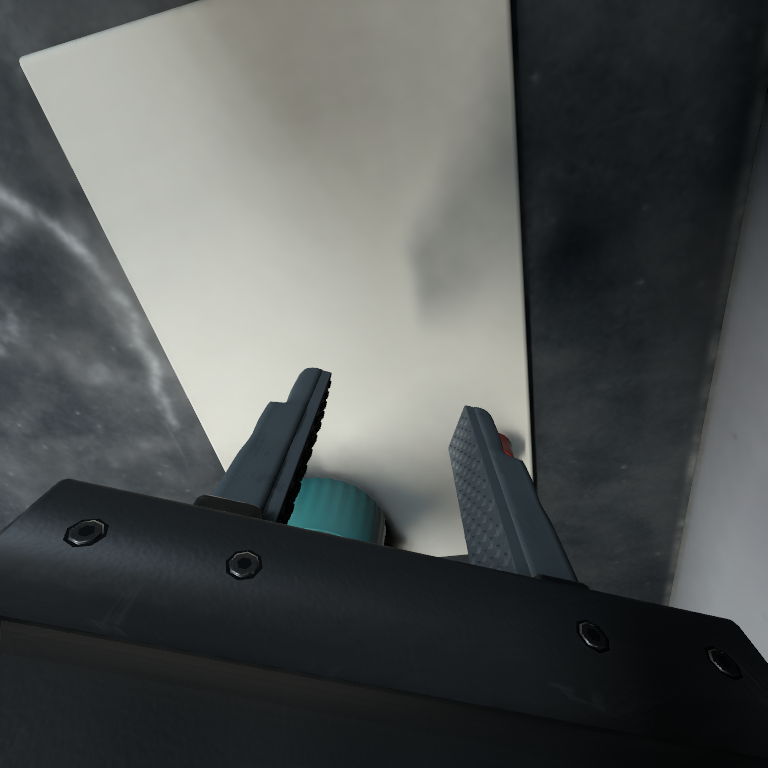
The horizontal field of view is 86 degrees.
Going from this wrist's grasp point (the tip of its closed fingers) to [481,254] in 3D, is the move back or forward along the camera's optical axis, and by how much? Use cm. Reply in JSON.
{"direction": "forward", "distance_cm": 4.5}

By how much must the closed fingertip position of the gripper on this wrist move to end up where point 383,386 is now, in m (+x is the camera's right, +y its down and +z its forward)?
(-0.003, -0.009, 0.083)

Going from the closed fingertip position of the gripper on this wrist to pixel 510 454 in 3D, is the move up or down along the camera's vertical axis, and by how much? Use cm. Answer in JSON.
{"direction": "down", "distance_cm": 3.0}

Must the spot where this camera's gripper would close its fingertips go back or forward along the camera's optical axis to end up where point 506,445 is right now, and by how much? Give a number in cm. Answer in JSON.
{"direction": "forward", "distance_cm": 8.8}

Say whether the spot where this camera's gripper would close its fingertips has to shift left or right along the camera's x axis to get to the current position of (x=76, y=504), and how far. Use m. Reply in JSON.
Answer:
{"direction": "left", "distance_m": 0.046}

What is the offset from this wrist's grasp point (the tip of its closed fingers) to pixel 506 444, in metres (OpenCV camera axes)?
(0.069, 0.025, 0.089)

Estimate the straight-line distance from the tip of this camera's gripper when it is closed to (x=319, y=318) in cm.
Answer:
8.7

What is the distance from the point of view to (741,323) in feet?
0.668

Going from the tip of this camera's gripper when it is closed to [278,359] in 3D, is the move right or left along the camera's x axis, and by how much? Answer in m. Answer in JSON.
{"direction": "left", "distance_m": 0.062}

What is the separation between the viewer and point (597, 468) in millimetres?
266

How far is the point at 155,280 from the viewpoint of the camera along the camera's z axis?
21.2 cm

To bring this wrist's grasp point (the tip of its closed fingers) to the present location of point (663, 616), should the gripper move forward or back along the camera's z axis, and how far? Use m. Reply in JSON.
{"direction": "back", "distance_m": 0.087}

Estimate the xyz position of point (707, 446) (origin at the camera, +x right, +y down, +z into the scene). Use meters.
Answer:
(0.194, 0.038, 0.247)

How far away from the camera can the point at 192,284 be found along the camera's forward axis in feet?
0.696

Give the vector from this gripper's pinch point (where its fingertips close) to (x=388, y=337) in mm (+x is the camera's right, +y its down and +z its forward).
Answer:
(-1, -35, 68)

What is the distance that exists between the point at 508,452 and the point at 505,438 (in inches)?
0.53

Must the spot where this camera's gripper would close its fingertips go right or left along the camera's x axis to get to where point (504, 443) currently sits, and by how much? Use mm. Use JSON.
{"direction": "right", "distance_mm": 68}

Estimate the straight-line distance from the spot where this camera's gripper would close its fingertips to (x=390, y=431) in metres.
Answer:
0.100
